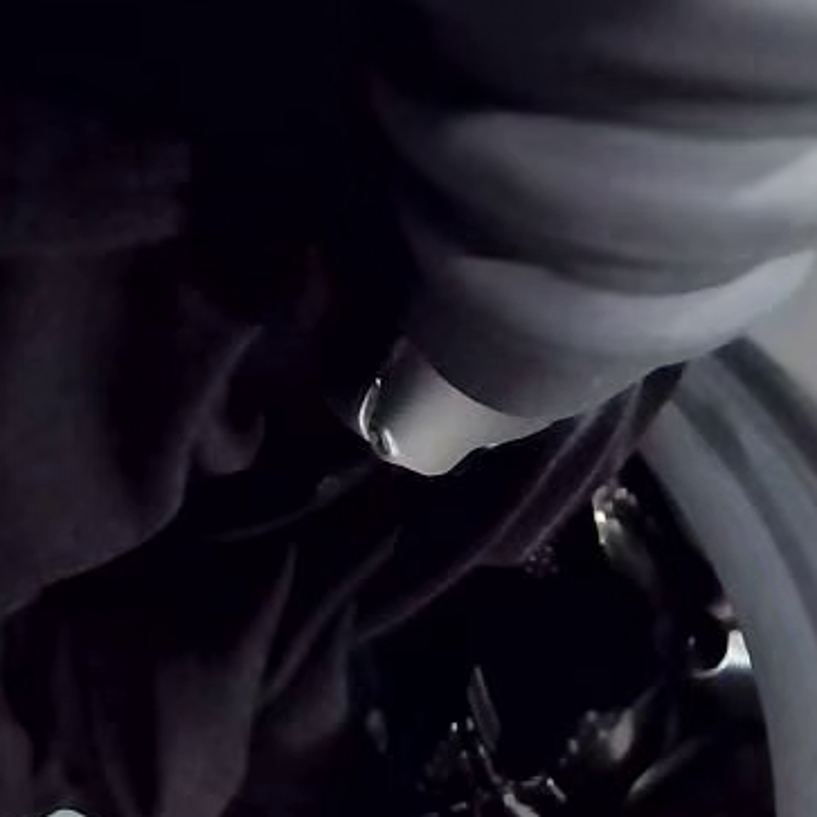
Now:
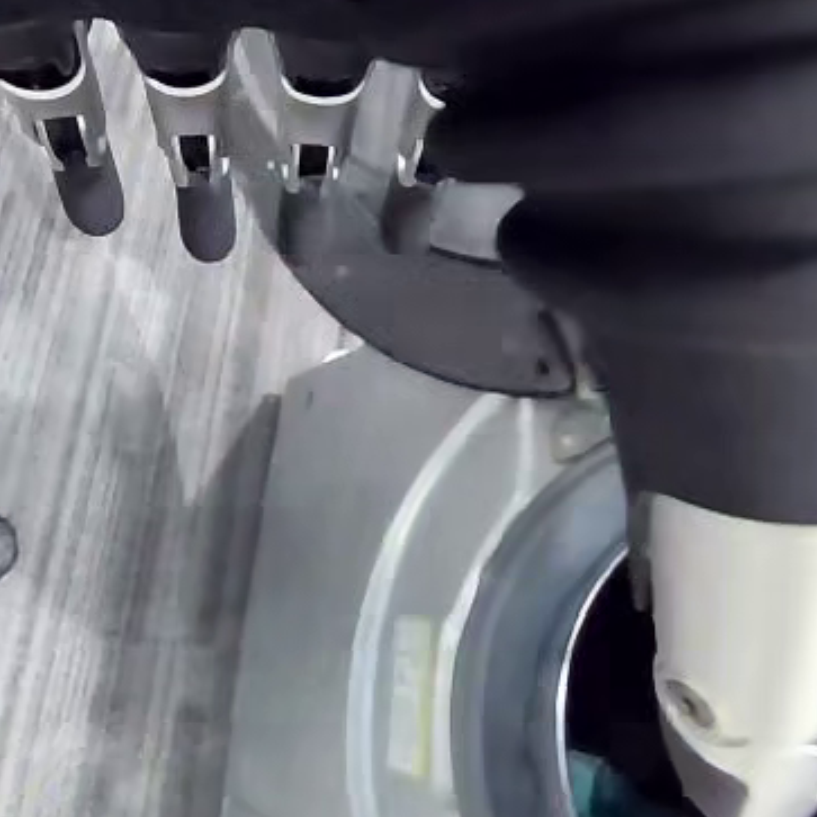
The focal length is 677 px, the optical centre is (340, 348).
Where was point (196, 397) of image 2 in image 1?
out of view
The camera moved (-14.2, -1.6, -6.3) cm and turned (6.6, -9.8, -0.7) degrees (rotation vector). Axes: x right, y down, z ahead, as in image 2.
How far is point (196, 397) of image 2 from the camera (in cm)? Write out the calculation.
Same point in image 1: out of view, so can't triangulate
Estimated depth ≈ 65.8 cm
